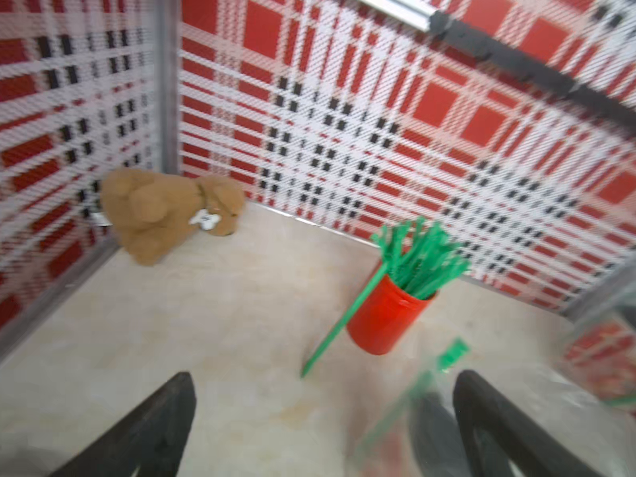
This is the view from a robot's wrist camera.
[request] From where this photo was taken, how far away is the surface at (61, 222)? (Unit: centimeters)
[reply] 42.0 centimetres
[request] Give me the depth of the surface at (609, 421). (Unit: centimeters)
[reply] 52.5 centimetres
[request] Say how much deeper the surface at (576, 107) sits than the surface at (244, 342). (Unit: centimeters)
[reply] 8.9 centimetres
